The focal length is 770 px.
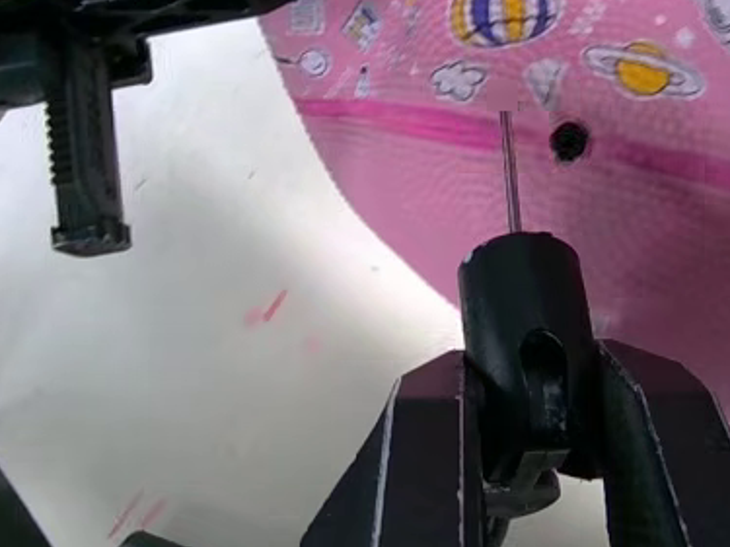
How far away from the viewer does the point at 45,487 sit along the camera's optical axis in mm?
327

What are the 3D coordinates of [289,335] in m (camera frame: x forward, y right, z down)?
(0.285, -0.027, 0.023)

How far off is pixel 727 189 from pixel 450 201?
0.189 feet

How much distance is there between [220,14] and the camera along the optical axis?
0.160 meters

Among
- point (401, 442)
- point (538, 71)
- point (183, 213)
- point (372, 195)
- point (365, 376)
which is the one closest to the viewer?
point (401, 442)

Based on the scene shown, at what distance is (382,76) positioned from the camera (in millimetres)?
169

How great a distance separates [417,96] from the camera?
15.9cm

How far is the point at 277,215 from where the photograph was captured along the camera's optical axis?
30.4cm

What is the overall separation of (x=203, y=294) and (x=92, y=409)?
70 mm

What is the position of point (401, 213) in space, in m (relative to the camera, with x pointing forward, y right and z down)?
(0.171, 0.008, -0.013)

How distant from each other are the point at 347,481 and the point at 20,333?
1.086 feet

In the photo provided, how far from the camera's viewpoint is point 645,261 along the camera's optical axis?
0.413 ft

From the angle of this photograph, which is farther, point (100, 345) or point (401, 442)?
point (100, 345)

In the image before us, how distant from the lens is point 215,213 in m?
0.321

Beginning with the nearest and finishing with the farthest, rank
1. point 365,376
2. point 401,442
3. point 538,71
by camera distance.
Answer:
1. point 401,442
2. point 538,71
3. point 365,376

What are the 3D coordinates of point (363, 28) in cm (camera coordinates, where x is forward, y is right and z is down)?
(17.3, 0.0, -5.4)

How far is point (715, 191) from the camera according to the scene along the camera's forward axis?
11.5cm

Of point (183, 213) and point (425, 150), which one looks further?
point (183, 213)

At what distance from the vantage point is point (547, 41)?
137 mm

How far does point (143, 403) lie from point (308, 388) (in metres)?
0.079

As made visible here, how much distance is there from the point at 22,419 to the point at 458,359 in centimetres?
30.1

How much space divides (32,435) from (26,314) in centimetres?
5.7

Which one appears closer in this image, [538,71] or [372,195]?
[538,71]
